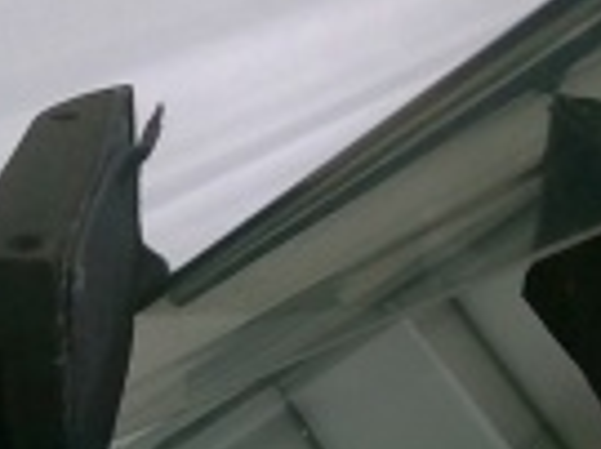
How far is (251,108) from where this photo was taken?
0.710 feet

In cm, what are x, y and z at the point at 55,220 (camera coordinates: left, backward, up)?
(2.0, -7.8, 0.0)

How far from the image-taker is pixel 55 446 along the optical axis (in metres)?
0.076

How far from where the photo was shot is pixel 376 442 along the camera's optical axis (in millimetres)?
169

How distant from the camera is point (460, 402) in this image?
0.151m

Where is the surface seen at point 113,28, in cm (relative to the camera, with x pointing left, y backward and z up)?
(4.2, -21.0, 4.3)

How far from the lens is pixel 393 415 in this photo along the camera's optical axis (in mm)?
163

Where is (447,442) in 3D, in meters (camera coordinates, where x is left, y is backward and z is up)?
(-0.023, -0.156, -0.034)

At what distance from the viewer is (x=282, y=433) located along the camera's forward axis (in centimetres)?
18.1

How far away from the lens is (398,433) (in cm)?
16.3

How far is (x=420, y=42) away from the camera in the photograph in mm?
251

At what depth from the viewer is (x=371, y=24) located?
247 millimetres
